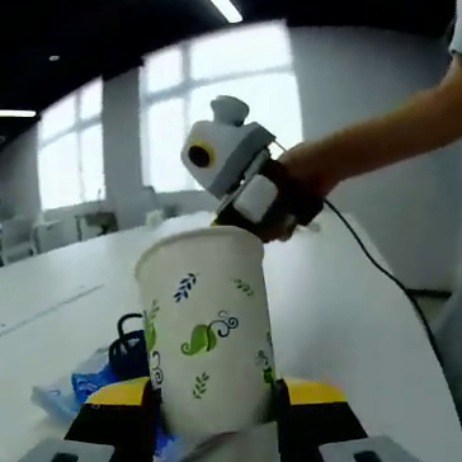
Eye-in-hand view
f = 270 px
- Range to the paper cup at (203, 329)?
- 9.8 cm.
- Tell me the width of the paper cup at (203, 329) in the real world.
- 5.2 cm.
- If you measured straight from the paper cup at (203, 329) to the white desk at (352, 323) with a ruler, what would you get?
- 29.0 cm.
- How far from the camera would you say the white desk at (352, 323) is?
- 31.0 cm.
